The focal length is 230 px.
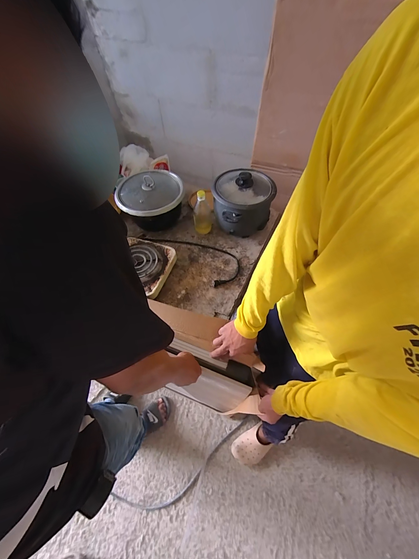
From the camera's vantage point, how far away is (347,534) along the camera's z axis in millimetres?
855

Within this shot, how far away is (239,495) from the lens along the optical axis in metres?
0.941

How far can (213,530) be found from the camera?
0.888 meters

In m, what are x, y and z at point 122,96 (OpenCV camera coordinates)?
(-0.426, -0.906, 1.126)

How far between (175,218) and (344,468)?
1.295 m

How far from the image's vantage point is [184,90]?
1.058 meters

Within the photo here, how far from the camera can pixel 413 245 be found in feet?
0.603

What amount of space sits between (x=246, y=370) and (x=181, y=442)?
2.210 ft

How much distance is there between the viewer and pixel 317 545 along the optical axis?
2.778 ft

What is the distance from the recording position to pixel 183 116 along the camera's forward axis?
1117 mm

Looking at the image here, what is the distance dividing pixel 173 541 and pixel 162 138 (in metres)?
1.818

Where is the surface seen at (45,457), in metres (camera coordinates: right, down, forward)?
(-0.208, 0.226, 0.289)

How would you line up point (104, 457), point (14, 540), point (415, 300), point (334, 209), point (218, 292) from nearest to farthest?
1. point (415, 300)
2. point (334, 209)
3. point (14, 540)
4. point (104, 457)
5. point (218, 292)

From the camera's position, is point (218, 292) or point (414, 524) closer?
point (218, 292)

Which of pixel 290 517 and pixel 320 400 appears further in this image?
pixel 290 517

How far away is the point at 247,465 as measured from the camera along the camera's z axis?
96.8cm

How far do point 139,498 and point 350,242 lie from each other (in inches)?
50.22

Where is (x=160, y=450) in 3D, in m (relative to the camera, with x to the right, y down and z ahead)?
(-0.225, 0.783, 1.040)

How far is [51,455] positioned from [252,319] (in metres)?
0.407

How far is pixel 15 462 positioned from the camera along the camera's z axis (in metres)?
0.250

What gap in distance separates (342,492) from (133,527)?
0.862 m

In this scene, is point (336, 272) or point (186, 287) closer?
point (336, 272)

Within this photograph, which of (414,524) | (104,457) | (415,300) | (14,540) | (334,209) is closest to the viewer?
(415,300)
